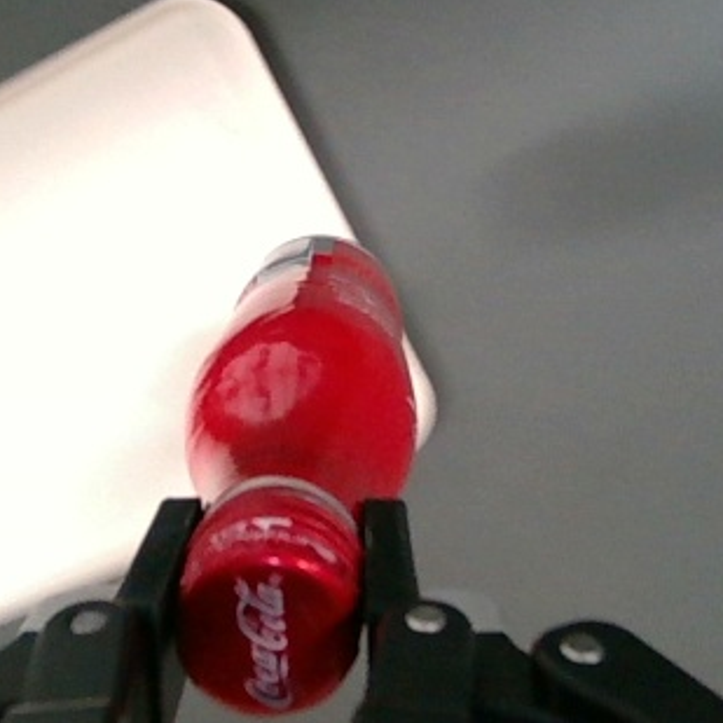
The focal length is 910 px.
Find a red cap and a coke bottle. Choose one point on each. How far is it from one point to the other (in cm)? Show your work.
Red cap: at (272, 583), depth ~ 12.1 cm
Coke bottle: at (303, 401), depth ~ 16.9 cm
Gap in the image plane ~ 1.6 cm
Depth gap = 16.9 - 12.1 = 4.8 cm
Straight-line distance = sqrt(gap in the image plane**2 + depth gap**2) = sqrt(1.6**2 + 4.8**2) = 5.1 cm
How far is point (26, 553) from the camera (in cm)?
51.1
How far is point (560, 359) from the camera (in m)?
0.456
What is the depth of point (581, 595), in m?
0.483
